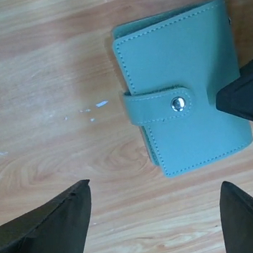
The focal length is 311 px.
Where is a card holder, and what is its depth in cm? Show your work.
Position in the image: (181, 83)
Edges: (165, 12), (203, 166)
Apparent span = √((203 - 165)² + (166 - 12)²) = 159 px
Real span ≈ 10.8 cm
Depth = focal length × real span / apparent span = 311 × 10.8 / 159 = 21.1 cm
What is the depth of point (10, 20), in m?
0.191
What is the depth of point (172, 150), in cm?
22.1
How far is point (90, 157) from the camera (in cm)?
23.3
